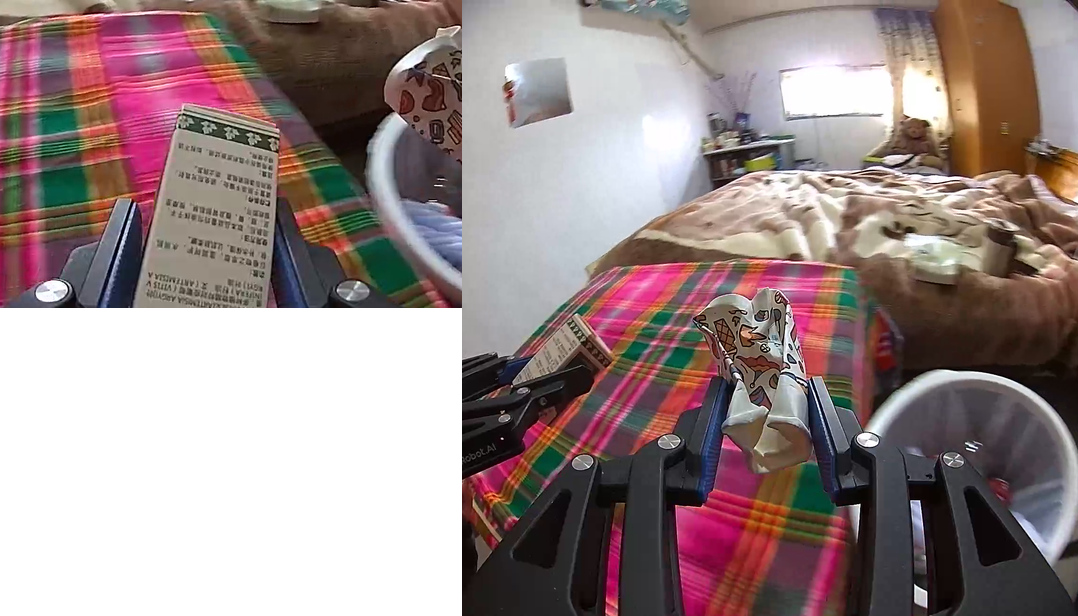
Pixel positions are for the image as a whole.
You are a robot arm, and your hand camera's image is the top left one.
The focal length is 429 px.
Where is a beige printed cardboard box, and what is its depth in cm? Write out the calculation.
Location: (210, 238)
Opposite edges: (149, 229), (272, 255)
Apparent size = sqrt((272 - 149)^2 + (255 - 229)^2) = 126 px
Real size ≈ 2.9 cm
Depth = focal length * real size / apparent size = 429 * 2.9 / 126 = 9.9 cm
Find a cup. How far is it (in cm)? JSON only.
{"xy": [459, 92], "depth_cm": 14.6}
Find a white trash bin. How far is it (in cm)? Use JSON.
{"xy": [390, 210], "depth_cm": 28.6}
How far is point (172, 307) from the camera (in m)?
0.083
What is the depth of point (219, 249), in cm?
9.4
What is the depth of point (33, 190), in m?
0.278
